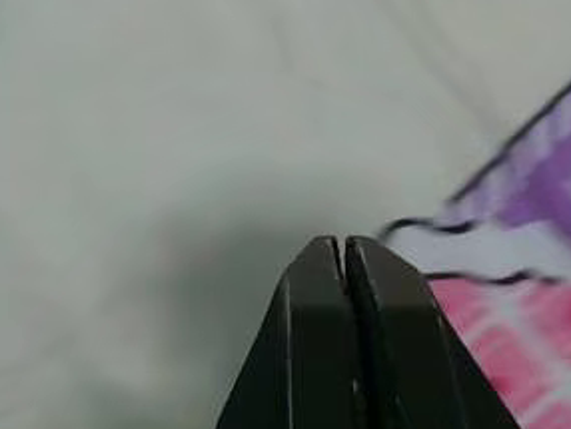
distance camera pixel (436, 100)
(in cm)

28.5

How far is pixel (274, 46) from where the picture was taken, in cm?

28.7

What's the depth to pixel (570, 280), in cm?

27.1

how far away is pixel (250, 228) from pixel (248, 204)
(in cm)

0.8

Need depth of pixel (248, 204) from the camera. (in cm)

27.2

